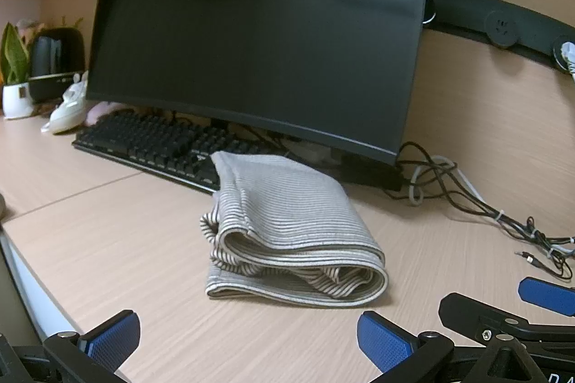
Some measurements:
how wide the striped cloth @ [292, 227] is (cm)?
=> 15.3 cm
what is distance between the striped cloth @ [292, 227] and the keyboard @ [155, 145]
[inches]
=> 14.4 in
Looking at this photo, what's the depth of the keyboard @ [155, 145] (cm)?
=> 56.7 cm
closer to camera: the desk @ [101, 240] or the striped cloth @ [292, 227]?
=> the striped cloth
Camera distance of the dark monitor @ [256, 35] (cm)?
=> 45.7 cm
